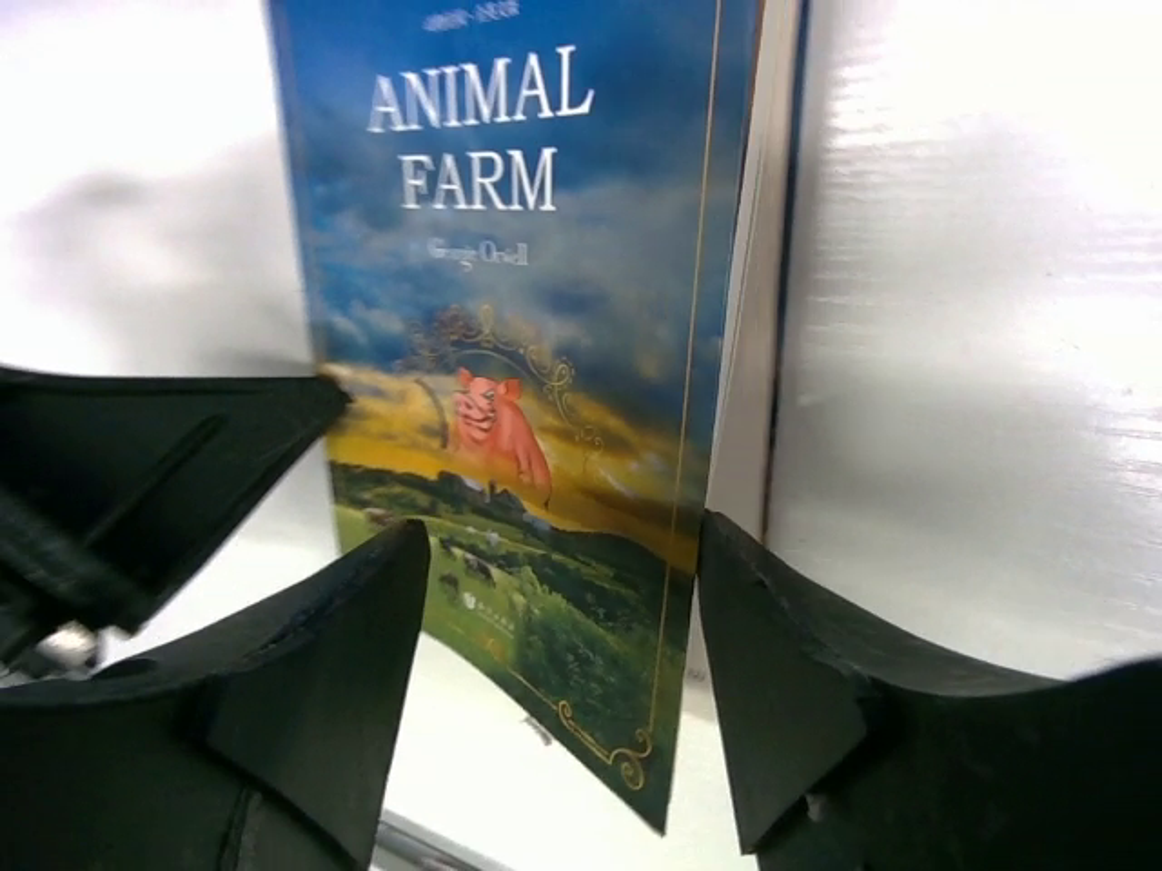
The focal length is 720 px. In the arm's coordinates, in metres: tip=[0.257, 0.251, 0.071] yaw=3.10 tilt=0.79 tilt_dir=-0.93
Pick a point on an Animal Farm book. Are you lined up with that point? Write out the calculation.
Animal Farm book: pixel (558, 512)
Going straight down, the gripper lands at: (611, 501)
Error right in the image ≈ -0.017 m
Error up in the image ≈ -0.008 m
Image right, in the arm's axes = (cos(yaw), sin(yaw)) = (cos(3.10), sin(3.10)) = (-0.999, 0.042)
Image up, in the arm's axes = (-sin(yaw), cos(yaw)) = (-0.042, -0.999)
Move = error right × image right + error up × image up = -0.017 × (-0.999, 0.042) + (-0.008) × (-0.042, -0.999) = (0.017, 0.007) m
Goal = tip + move = (0.257, 0.251) + (0.017, 0.007) = (0.274, 0.258) m
Length of the move = √(0.017² + 0.007²) = 0.018 m
Lined up (within 0.02 m)? 0.018 < 0.02, so yes
